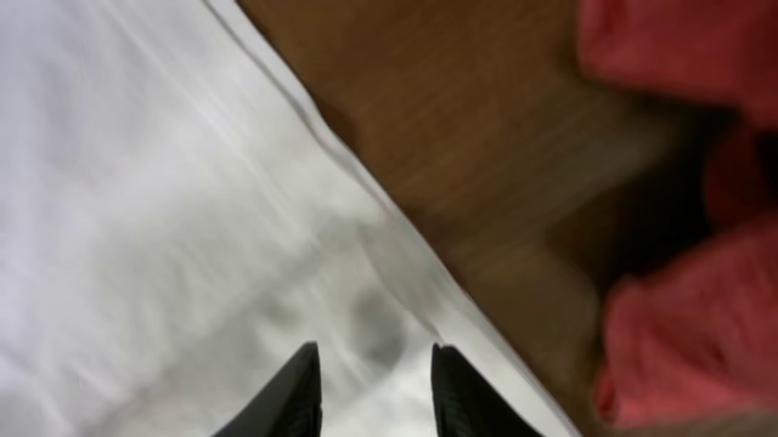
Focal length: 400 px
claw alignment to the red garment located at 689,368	Right by 9.2 centimeters and down by 2.0 centimeters
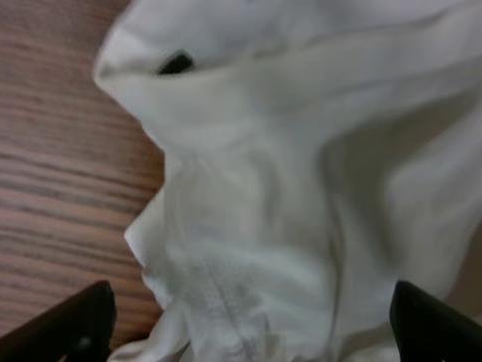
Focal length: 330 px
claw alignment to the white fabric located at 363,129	Right by 3.5 centimeters and up by 4.2 centimeters
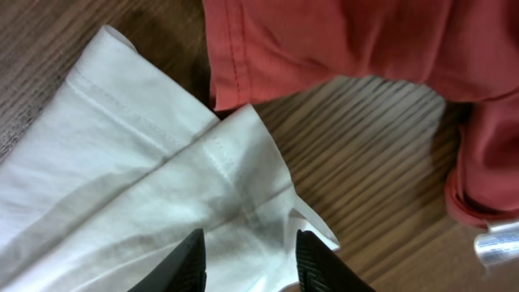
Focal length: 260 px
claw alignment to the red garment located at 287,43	Right by 1.0 centimeters and up by 6.6 centimeters
